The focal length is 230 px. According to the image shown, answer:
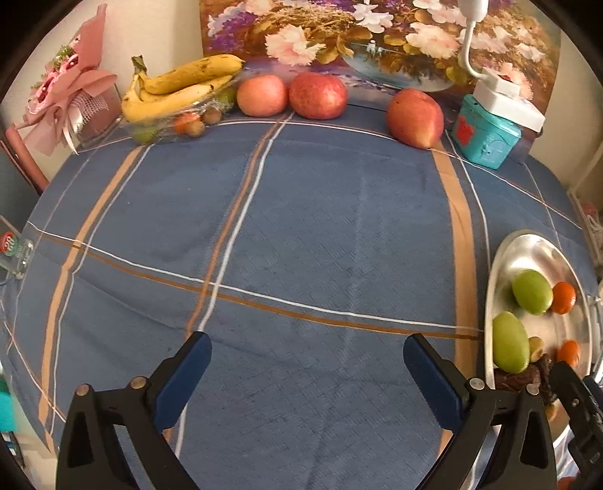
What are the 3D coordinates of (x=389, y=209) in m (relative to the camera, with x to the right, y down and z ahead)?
(0.076, -0.050, 0.195)

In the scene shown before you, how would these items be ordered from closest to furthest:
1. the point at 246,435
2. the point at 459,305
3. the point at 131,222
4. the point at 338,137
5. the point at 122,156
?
the point at 246,435 → the point at 459,305 → the point at 131,222 → the point at 338,137 → the point at 122,156

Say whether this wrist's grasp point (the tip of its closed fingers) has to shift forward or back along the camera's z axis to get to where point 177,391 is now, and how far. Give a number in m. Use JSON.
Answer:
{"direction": "back", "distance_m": 0.063}

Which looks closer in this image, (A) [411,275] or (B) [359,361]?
(B) [359,361]

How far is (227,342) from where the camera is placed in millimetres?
151

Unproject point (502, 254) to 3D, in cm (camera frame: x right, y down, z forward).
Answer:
(16.8, -0.9, 14.4)

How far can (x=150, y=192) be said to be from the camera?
0.217 meters

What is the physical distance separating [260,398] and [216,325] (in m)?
0.061

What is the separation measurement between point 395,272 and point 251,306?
0.371ft

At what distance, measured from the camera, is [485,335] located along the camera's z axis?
0.118 metres

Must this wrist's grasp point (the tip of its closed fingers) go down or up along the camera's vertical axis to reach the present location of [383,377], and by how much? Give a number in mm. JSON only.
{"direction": "down", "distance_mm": 43}

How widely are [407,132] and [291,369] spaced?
0.273m

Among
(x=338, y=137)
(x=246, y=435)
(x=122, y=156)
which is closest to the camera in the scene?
(x=246, y=435)

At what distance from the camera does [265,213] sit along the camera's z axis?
0.649 ft

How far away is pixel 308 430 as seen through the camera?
0.126m

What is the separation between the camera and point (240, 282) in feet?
0.560

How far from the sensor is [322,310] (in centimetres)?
16.1

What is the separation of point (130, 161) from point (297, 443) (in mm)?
402

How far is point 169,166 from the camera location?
0.235 metres

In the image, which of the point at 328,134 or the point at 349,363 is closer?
the point at 349,363

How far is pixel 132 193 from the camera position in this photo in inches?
8.64

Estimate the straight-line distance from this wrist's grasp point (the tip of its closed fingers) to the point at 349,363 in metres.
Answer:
0.047

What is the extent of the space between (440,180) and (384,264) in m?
0.131

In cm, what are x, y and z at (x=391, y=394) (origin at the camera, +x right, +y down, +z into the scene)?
(5.9, 9.0, 13.4)

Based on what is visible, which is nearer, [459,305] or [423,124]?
[459,305]

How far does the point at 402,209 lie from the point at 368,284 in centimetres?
8.1

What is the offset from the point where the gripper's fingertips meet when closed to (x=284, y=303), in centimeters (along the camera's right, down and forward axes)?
(-1.4, -0.7, 3.3)
